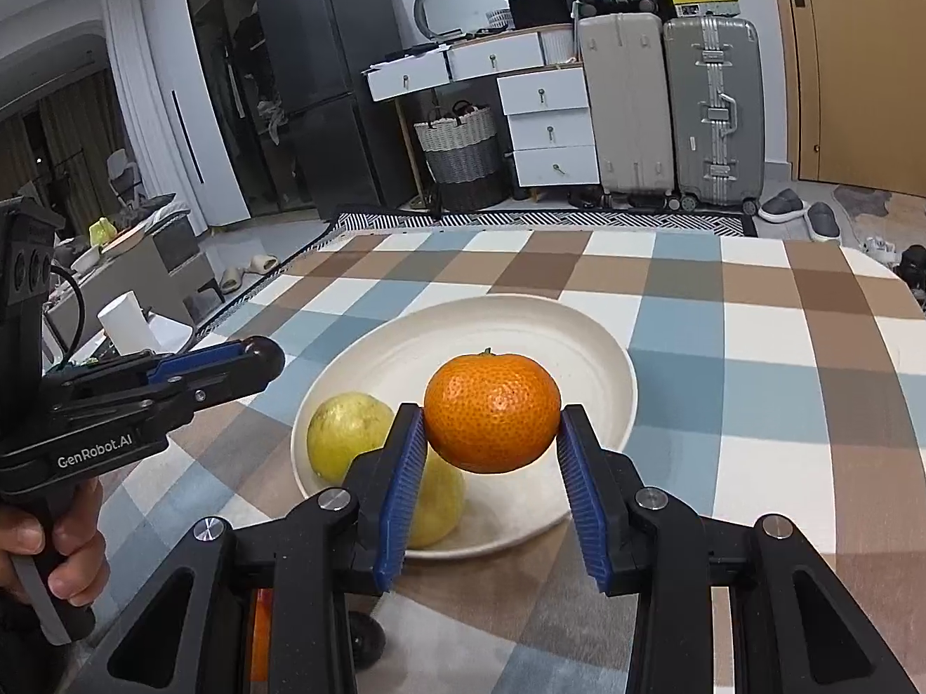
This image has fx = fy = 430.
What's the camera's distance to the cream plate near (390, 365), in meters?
0.29m.
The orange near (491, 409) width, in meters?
0.04m.
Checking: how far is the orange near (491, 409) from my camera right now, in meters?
0.10m.
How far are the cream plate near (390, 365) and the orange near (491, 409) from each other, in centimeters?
20cm.
